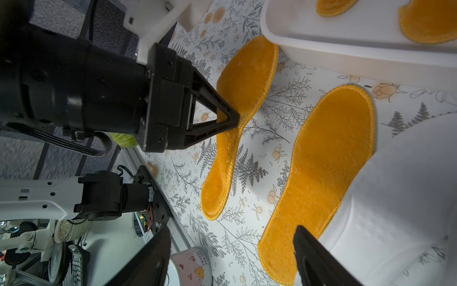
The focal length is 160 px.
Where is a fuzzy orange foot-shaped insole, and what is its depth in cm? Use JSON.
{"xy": [334, 146], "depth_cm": 18.9}
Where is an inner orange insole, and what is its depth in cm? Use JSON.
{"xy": [416, 13], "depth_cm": 16.5}
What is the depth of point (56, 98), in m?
0.089
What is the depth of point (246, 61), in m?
0.202
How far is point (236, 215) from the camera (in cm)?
25.6
